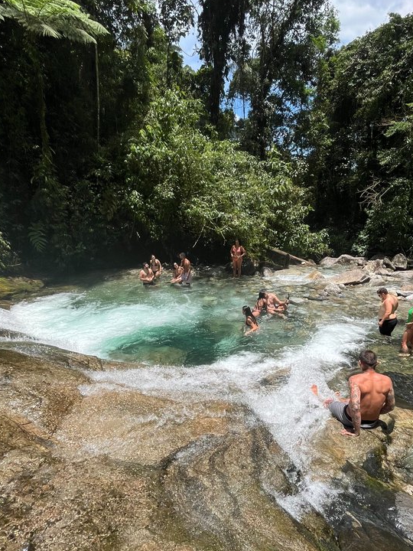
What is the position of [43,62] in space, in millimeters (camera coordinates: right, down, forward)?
(-6055, -7886, 14171)

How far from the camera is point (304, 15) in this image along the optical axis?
76.1ft

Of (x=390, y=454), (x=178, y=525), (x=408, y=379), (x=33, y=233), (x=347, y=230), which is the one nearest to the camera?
(x=178, y=525)

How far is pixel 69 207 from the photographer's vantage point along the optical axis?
1392 cm

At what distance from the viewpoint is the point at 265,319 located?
915 centimetres

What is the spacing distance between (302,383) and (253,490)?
106 inches

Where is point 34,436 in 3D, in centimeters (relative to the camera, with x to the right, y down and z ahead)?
(-169, 160, 332)

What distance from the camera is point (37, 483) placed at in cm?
268

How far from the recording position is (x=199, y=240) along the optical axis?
52.4 feet

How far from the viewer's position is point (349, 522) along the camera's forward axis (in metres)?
2.79

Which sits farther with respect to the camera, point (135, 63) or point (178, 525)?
point (135, 63)

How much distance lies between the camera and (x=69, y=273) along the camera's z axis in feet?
46.5

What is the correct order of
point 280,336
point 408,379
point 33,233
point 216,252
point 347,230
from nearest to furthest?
1. point 408,379
2. point 280,336
3. point 33,233
4. point 216,252
5. point 347,230

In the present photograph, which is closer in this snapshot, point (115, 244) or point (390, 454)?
point (390, 454)

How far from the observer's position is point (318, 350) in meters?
7.09

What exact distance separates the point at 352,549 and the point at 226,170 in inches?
579

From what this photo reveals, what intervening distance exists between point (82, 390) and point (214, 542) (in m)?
2.66

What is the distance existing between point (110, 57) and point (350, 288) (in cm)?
1377

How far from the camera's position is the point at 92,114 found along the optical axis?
53.2ft

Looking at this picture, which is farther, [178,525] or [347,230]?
[347,230]

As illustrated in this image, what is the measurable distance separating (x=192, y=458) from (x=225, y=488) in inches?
19.5

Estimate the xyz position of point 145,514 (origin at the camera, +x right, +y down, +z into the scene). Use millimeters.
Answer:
(-471, 1863, 2522)

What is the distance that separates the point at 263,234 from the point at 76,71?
1022cm
